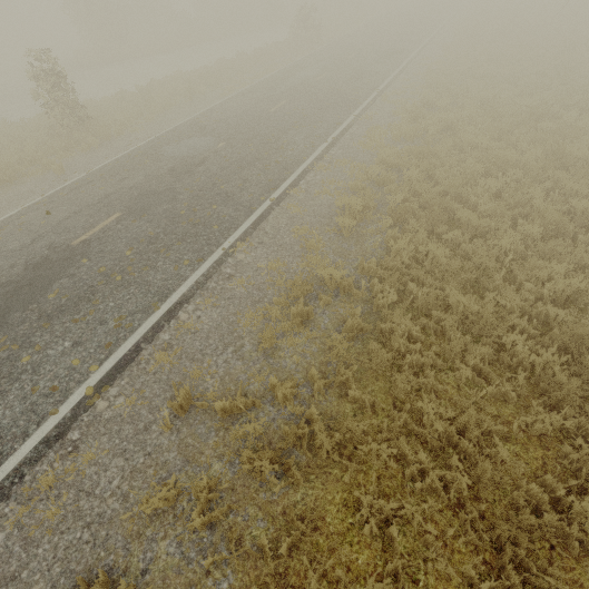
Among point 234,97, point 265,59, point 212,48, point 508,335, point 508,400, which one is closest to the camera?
point 508,400

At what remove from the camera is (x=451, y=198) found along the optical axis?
947cm

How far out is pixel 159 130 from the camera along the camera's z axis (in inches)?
620

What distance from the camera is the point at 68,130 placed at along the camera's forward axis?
1560cm

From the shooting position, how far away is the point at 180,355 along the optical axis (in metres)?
6.55

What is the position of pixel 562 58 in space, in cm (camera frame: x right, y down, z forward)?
(1351, -1187, 1686)

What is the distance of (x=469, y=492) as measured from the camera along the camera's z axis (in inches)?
180

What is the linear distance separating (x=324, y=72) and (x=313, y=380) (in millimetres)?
19374

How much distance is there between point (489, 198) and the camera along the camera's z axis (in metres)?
8.82

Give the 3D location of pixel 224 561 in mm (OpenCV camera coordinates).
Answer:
(-806, 3116, 4292)

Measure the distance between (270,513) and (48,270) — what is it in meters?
7.34

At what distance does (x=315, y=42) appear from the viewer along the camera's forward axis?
26.8 m

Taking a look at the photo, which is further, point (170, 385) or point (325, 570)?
point (170, 385)

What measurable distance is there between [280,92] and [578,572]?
62.8 ft

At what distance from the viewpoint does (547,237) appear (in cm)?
800

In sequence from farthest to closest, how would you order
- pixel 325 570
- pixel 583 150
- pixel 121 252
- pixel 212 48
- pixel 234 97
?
pixel 212 48
pixel 234 97
pixel 583 150
pixel 121 252
pixel 325 570

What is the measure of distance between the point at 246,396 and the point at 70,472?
2.55 metres

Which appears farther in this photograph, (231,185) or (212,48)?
(212,48)

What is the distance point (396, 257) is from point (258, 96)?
13.9 meters

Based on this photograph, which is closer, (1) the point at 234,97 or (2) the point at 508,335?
(2) the point at 508,335

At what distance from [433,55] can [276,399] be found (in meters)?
24.6

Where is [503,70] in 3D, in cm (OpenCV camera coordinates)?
(1016, -1085, 1643)
